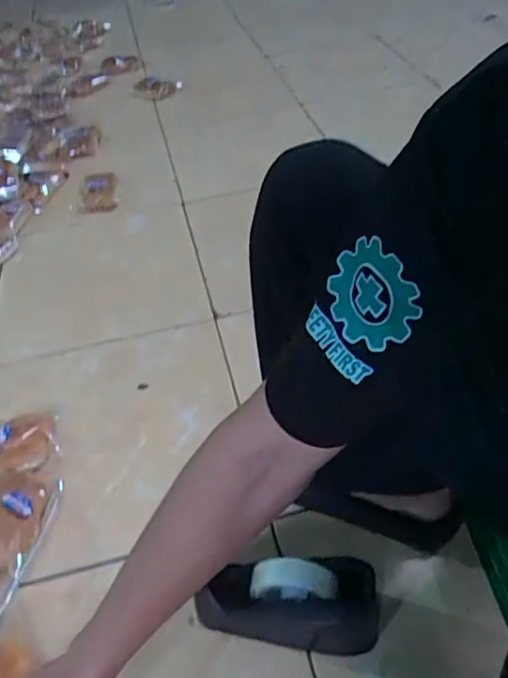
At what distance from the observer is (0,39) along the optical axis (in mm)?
2243

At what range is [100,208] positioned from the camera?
1.323 metres

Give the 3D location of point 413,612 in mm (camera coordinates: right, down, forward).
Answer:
(185, 316, 661)

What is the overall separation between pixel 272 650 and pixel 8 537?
356 mm

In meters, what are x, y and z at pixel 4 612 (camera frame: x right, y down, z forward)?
(-0.288, 0.316, 0.663)

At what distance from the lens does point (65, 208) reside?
4.308 feet

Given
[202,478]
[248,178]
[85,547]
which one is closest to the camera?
[202,478]

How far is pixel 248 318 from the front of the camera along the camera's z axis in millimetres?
1033

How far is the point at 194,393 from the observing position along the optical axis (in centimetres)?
94.4

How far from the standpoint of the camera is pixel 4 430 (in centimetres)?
84.5

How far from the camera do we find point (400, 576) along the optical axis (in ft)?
2.281

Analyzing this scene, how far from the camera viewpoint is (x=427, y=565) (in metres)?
0.702

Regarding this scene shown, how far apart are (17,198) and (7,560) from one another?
0.912 metres

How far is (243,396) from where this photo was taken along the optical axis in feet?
3.268

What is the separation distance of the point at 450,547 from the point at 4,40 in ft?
7.930

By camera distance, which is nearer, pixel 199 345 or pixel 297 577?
pixel 297 577

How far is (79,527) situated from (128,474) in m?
0.098

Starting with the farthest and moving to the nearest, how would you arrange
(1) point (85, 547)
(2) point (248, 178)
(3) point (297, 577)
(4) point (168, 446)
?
(2) point (248, 178) → (4) point (168, 446) → (1) point (85, 547) → (3) point (297, 577)

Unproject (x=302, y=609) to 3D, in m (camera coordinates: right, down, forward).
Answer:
(0.052, 0.288, 0.608)

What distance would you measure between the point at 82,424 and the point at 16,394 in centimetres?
13.6

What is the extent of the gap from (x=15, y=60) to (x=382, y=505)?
6.888 ft

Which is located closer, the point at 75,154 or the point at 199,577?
the point at 199,577

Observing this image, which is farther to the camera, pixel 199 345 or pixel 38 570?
pixel 199 345
